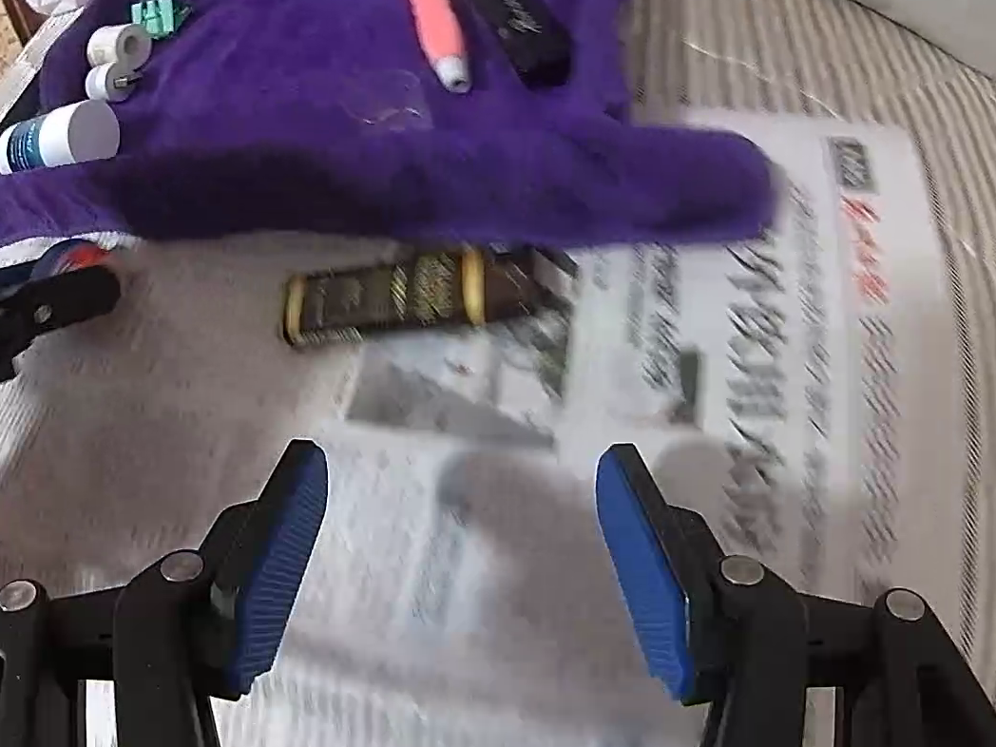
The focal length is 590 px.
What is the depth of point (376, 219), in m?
0.18
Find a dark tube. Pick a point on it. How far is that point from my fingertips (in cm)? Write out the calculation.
Where the fingertips would meet: pixel (467, 466), depth ≈ 12.9 cm
Dark tube: pixel (404, 291), depth ≈ 16.7 cm
Ahead = object depth − fingertip depth = 16.7 − 12.9 = 3.8 cm
Right of the fingertips ≈ -1.8 cm
Down from the fingertips ≈ -4.1 cm
Distance = √(ahead² + right² + down²) = √(3.8² + (-1.8)² + (-4.1)²) = 5.9 cm
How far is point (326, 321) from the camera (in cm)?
16.9
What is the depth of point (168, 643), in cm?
5.8
